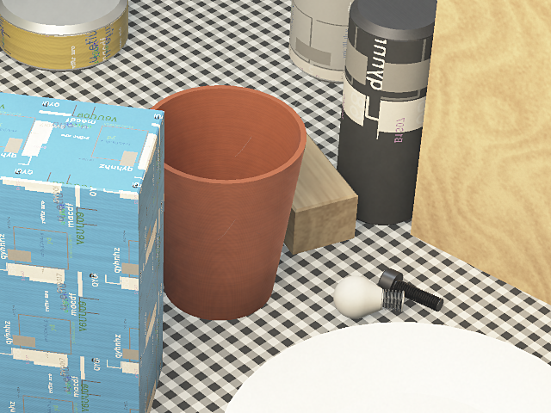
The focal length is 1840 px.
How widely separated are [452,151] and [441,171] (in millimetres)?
18

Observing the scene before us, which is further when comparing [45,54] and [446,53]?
[45,54]

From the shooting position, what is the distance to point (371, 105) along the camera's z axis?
3.300ft

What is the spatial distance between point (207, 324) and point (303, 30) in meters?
0.249

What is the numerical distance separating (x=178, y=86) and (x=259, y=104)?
19.0cm

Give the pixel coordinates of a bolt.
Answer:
(411, 292)

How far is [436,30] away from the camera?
96.7cm

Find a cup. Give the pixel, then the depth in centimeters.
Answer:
(226, 216), 93.2 centimeters

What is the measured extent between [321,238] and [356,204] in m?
0.028

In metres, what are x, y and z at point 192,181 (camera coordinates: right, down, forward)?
(-0.042, -0.013, 0.918)

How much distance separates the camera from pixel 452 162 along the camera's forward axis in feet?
3.300

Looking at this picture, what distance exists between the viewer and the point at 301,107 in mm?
1149

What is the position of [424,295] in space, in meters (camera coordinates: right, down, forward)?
(0.081, 0.048, 0.997)

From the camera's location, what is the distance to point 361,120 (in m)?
1.016

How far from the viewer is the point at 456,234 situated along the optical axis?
1031 mm

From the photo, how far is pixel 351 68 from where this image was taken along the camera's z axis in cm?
100.5

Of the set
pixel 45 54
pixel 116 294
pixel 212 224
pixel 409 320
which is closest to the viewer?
pixel 116 294

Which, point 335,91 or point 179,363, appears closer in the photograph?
point 179,363

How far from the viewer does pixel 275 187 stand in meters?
0.931
